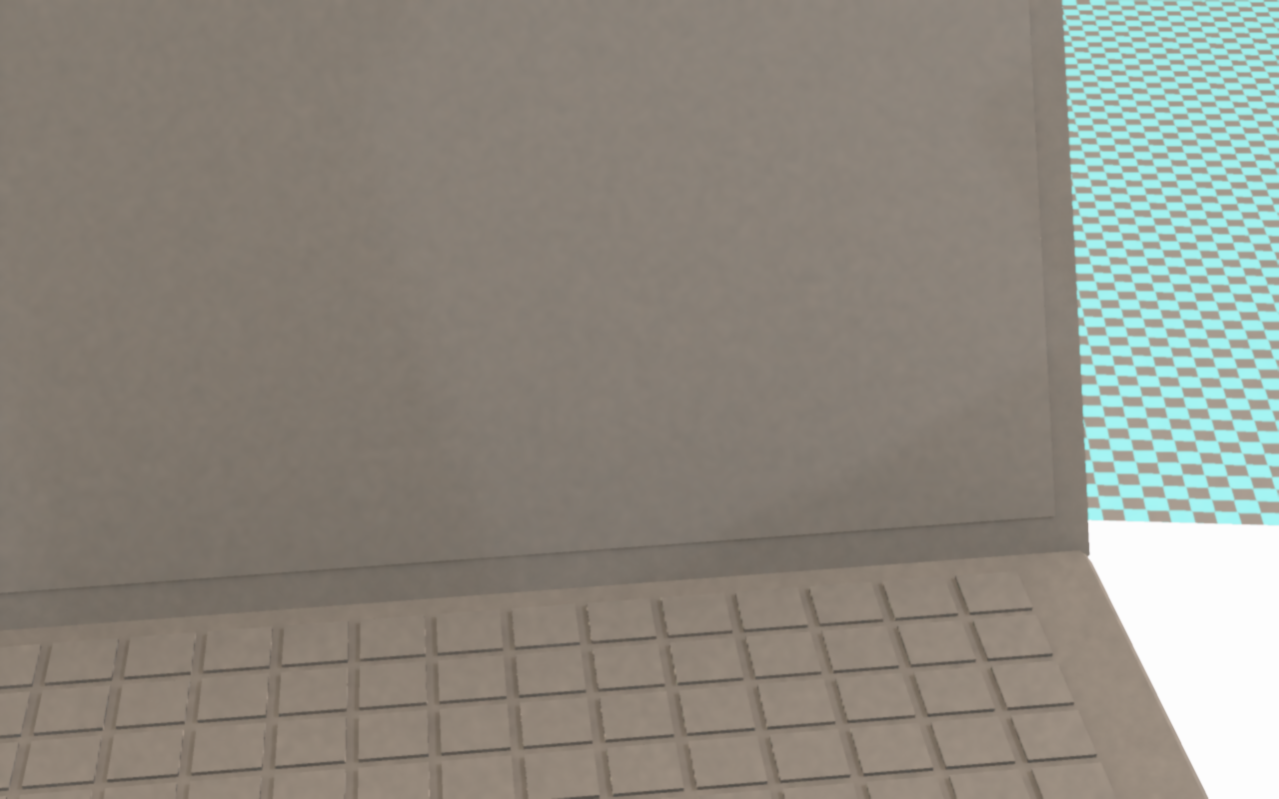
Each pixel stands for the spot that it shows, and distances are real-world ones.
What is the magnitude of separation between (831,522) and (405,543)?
0.110 m

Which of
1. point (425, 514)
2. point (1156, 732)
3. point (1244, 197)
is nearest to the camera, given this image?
point (1156, 732)

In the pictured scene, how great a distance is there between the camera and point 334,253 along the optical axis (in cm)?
54.4

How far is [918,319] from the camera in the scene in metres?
0.557

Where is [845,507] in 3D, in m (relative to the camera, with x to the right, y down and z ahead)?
(0.053, 0.028, 0.558)

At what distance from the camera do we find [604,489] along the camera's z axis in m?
0.552

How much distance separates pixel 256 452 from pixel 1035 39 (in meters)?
0.226

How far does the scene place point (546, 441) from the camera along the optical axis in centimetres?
55.1

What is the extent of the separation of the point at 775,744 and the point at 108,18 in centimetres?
24.2

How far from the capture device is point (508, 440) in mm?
550

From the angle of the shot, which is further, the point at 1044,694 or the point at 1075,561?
the point at 1075,561

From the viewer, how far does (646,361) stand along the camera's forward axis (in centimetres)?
55.2

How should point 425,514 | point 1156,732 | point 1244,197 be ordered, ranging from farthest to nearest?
point 1244,197, point 425,514, point 1156,732

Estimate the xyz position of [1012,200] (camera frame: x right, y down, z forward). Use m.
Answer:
(0.096, -0.051, 0.557)

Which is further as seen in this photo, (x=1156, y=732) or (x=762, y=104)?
(x=762, y=104)

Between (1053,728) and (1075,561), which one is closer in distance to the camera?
(1053,728)

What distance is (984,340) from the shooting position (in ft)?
1.832

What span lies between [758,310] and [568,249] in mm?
51

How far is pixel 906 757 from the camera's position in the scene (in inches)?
19.40

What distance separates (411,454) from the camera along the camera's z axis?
0.548 m

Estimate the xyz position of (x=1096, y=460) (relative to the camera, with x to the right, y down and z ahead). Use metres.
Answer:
(0.446, 0.060, 2.104)

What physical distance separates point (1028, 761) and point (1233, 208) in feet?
7.233
